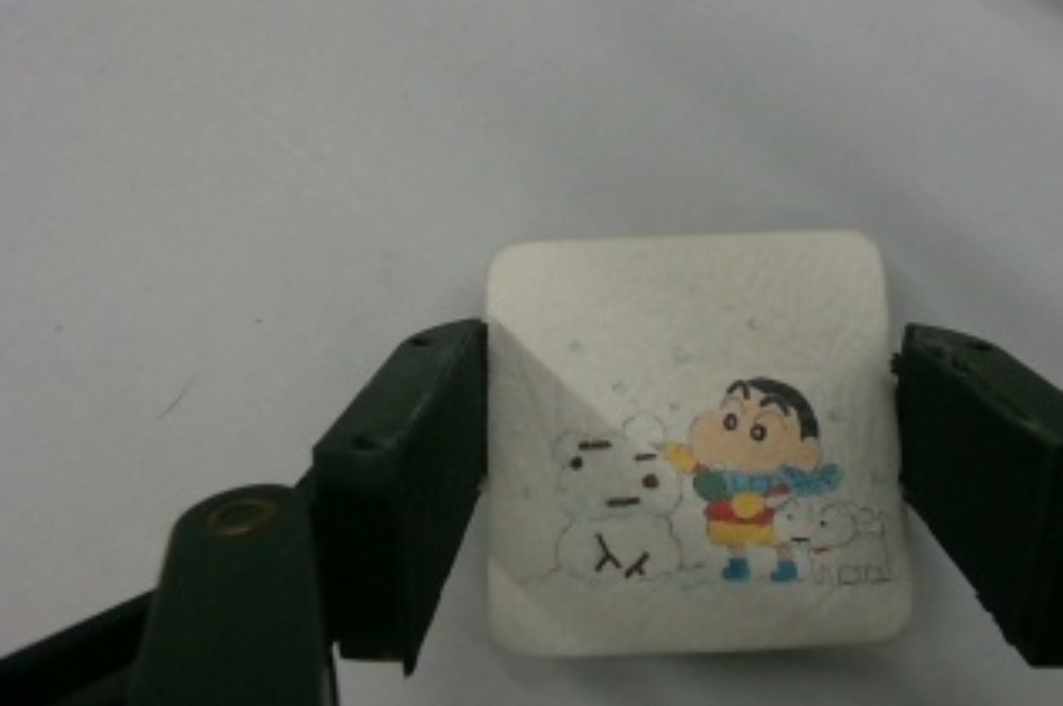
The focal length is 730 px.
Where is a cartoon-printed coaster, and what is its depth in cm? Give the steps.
Position in the image: (694, 495)
Endpoints: (686, 240), (702, 650)
Span in the image = sqrt((702 - 686)^2 + (650 - 240)^2) = 410 px
Actual span ≈ 5.1 cm
Depth = focal length * actual span / span in the image = 730 * 5.1 / 410 = 9.1 cm
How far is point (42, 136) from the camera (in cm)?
13.6
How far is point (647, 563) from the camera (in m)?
0.089
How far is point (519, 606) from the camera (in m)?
0.089
